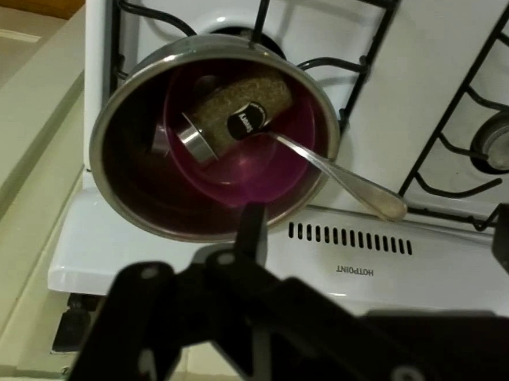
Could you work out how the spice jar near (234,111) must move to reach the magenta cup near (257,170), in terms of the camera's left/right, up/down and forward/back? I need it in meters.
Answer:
0.012 m right, 0.042 m down, 0.053 m forward
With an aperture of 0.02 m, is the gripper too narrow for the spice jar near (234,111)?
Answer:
yes
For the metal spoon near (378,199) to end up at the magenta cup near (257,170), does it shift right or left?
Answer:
left
